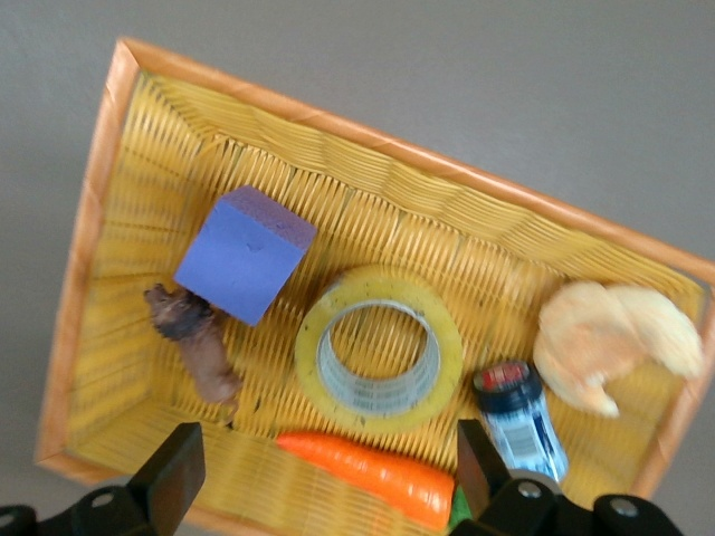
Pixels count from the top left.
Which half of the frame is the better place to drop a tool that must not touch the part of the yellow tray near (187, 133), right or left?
right
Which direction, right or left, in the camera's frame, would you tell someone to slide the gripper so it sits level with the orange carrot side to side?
right
